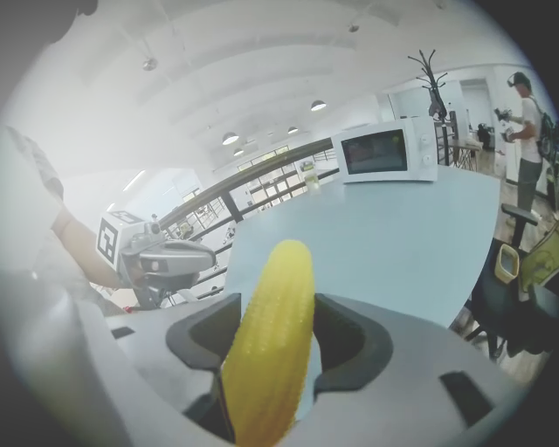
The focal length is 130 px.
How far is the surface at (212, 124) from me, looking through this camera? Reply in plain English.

I'd say 3.59 metres.

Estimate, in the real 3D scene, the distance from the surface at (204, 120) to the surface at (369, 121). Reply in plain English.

About 5.40 metres, straight-line.

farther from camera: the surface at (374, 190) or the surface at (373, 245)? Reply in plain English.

The farther one is the surface at (374, 190).

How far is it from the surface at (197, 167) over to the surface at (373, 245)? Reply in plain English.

Estimated: 5.80 metres.

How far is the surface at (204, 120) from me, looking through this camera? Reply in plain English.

Roughly 3.20 metres from the viewpoint.

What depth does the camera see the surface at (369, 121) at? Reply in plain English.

It's 3.24 metres away.

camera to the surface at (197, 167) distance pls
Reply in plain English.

4.34 metres or so.

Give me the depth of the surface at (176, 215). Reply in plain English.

The depth is 0.73 metres.

